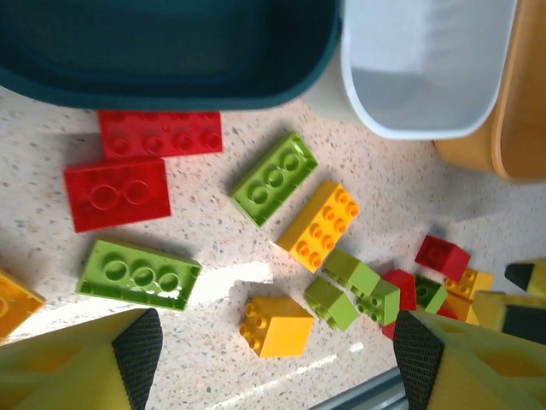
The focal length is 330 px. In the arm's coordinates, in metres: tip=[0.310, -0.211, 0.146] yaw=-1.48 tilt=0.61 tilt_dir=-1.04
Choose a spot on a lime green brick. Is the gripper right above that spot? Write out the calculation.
Lime green brick: at (328, 302)
Spot straight below the gripper: (162, 219)
Error right in the picture ≈ 0.114 m
Error up in the picture ≈ -0.077 m
Picture right, in the arm's axes = (cos(yaw), sin(yaw)) = (cos(-1.48), sin(-1.48)) = (0.091, -0.996)
Picture up, in the arm's axes = (-sin(yaw), cos(yaw)) = (0.996, 0.091)
Move = error right × picture right + error up × picture up = 0.114 × (0.091, -0.996) + (-0.077) × (0.996, 0.091) = (-0.066, -0.121) m
Target = tip + move = (0.310, -0.211) + (-0.066, -0.121) = (0.244, -0.332) m
Distance to move = √((-0.066)² + (-0.121)²) = 0.138 m
Lined up (within 0.02 m)? 0.138 ≥ 0.02, so no
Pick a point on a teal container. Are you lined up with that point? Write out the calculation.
Teal container: at (122, 55)
Spot straight below the gripper: (162, 219)
Error right in the picture ≈ -0.016 m
Error up in the picture ≈ 0.092 m
Picture right, in the arm's axes = (cos(yaw), sin(yaw)) = (cos(-1.48), sin(-1.48)) = (0.091, -0.996)
Picture up, in the arm's axes = (-sin(yaw), cos(yaw)) = (0.996, 0.091)
Move = error right × picture right + error up × picture up = -0.016 × (0.091, -0.996) + 0.092 × (0.996, 0.091) = (0.090, 0.024) m
Target = tip + move = (0.310, -0.211) + (0.090, 0.024) = (0.400, -0.187) m
Distance to move = √(0.090² + 0.024²) = 0.093 m
Lined up (within 0.02 m)? 0.093 ≥ 0.02, so no
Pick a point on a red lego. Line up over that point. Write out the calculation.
Red lego: at (116, 192)
Spot straight below the gripper: (162, 219)
Error right in the picture ≈ -0.027 m
Error up in the picture ≈ 0.023 m
Picture right, in the arm's axes = (cos(yaw), sin(yaw)) = (cos(-1.48), sin(-1.48)) = (0.091, -0.996)
Picture up, in the arm's axes = (-sin(yaw), cos(yaw)) = (0.996, 0.091)
Move = error right × picture right + error up × picture up = -0.027 × (0.091, -0.996) + 0.023 × (0.996, 0.091) = (0.020, 0.029) m
Target = tip + move = (0.310, -0.211) + (0.020, 0.029) = (0.330, -0.182) m
Distance to move = √(0.020² + 0.029²) = 0.035 m
Already lined up (within 0.02 m)? 0.035 ≥ 0.02, so no
